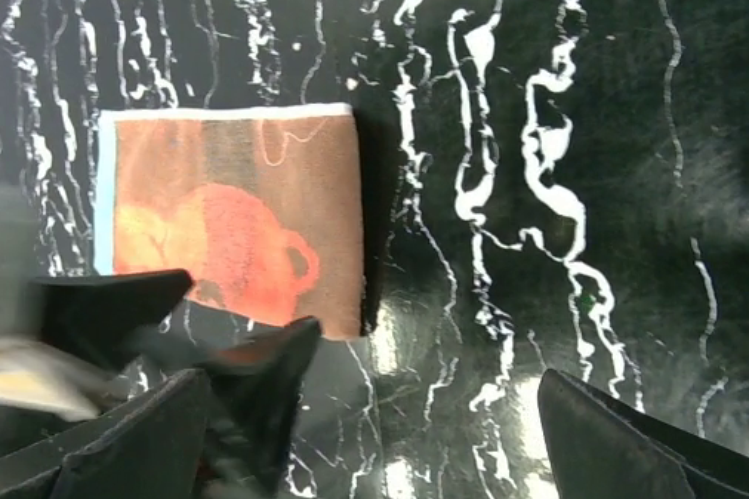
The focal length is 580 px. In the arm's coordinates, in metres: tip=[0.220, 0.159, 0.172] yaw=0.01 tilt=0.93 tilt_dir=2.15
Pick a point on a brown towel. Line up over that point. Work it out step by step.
Brown towel: pixel (243, 199)
Where the gripper would land: (572, 314)
Gap right in the picture: about -0.199 m
Gap up in the picture: about 0.062 m
Picture right, in the arm's axes = (cos(yaw), sin(yaw)) = (cos(0.01), sin(0.01)) = (1.000, 0.010)
Picture up, in the arm's axes = (-sin(yaw), cos(yaw)) = (-0.010, 1.000)
Move = gap right * picture right + gap up * picture up = -0.199 * (1.000, 0.010) + 0.062 * (-0.010, 1.000) = (-0.200, 0.060) m
Goal = tip + move = (0.220, 0.159) + (-0.200, 0.060) = (0.020, 0.219) m
Distance to move = sqrt((-0.200)^2 + 0.060^2) = 0.209 m
Already lined up (within 0.02 m)? 0.209 >= 0.02, so no
